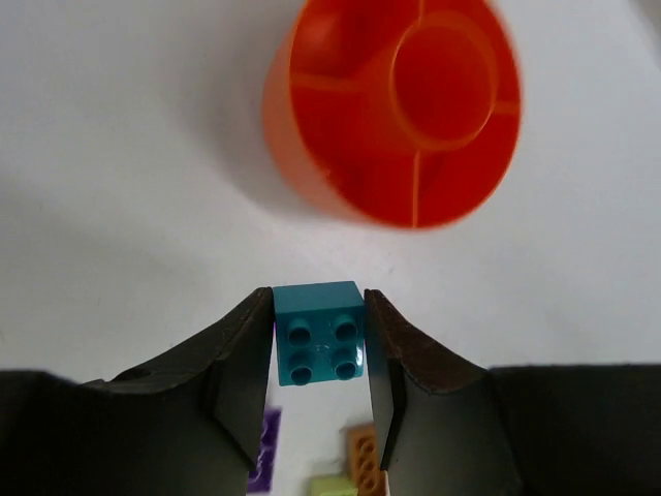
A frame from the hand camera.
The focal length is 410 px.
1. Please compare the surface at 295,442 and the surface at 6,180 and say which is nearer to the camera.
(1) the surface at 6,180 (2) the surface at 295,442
1
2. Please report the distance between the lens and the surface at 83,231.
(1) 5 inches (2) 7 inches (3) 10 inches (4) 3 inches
3
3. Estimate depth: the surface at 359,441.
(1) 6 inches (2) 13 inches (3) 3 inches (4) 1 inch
2
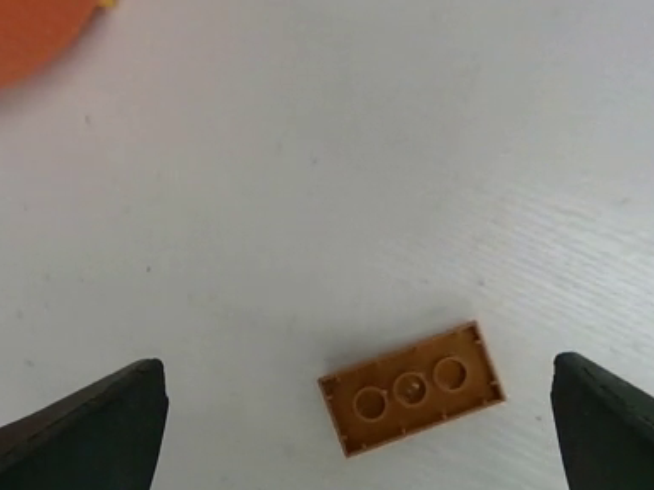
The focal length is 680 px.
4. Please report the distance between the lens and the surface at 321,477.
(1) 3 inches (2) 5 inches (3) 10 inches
3
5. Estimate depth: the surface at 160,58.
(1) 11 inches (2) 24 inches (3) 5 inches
1
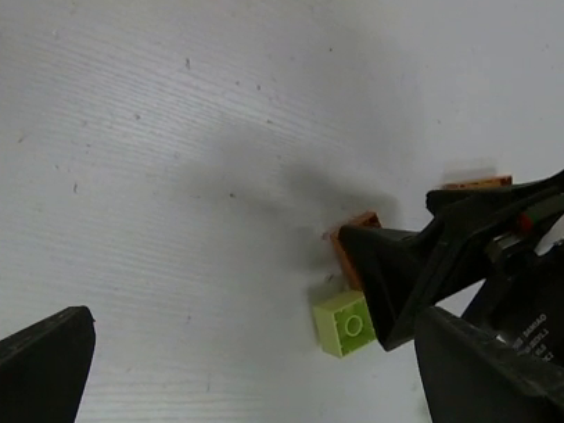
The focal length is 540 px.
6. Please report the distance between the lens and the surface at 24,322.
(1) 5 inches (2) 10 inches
2
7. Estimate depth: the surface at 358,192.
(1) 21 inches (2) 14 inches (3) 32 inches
2
